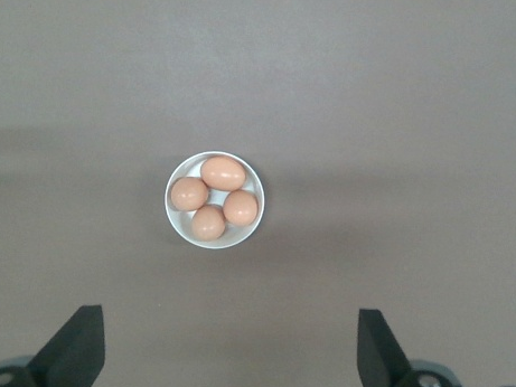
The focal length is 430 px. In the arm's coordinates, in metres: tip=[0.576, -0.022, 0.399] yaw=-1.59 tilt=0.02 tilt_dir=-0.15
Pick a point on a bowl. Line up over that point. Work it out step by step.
Bowl: at (216, 200)
Spot straight below the gripper: (251, 180)
Gap right in the image ≈ -0.045 m
Gap up in the image ≈ -0.026 m
Image right, in the arm's axes = (cos(yaw), sin(yaw)) = (cos(-1.59), sin(-1.59)) = (-0.019, -1.000)
Image up, in the arm's axes = (-sin(yaw), cos(yaw)) = (1.000, -0.019)
Move = gap right × image right + gap up × image up = -0.045 × (-0.019, -1.000) + (-0.026) × (1.000, -0.019) = (-0.025, 0.045) m
New position = tip + move = (0.576, -0.022) + (-0.025, 0.045) = (0.551, 0.023) m
Length of the move = √((-0.025)² + 0.045²) = 0.051 m
Lined up to begin with (within 0.02 m)? 0.051 ≥ 0.02, so no
